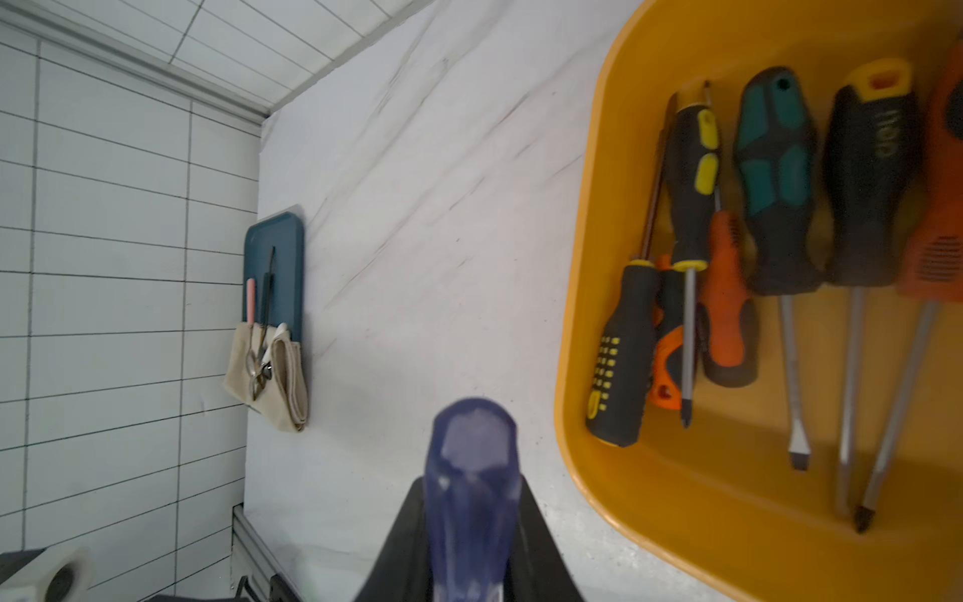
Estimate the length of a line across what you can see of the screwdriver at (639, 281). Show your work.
True size ≈ 19.2 cm
Edges: (608, 443), (676, 95)
Apparent size = √((676 − 608)² + (443 − 95)²) = 355 px
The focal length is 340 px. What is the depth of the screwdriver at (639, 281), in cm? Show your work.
Depth = focal length × true size / apparent size = 340 × 19.2 / 355 = 18.4 cm
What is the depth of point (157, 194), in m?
0.560
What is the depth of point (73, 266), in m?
0.494
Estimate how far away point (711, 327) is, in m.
0.169
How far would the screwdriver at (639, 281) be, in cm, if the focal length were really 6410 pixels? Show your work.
Depth = focal length × true size / apparent size = 6410 × 19.2 / 355 = 346.7 cm
